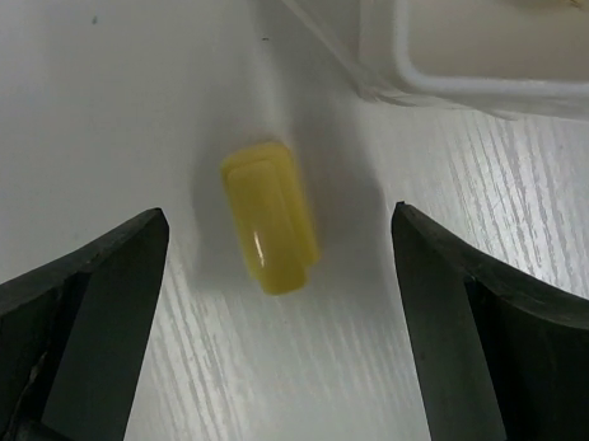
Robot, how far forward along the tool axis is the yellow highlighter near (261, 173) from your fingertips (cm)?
1.4

